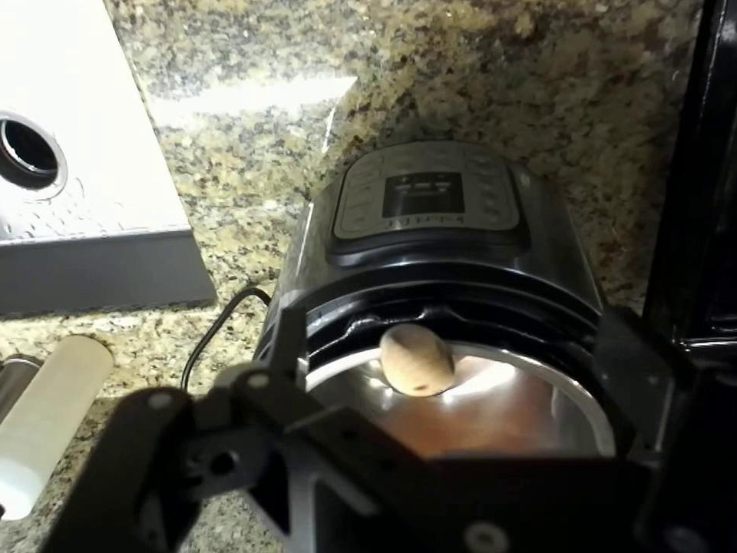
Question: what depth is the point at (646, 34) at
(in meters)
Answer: 0.380

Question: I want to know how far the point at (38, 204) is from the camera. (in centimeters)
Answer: 68.9

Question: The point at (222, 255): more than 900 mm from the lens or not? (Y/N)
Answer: N

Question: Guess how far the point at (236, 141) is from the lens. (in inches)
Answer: 17.5

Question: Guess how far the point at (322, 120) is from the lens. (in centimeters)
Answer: 43.0

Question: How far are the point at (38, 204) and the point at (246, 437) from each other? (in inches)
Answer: 27.8

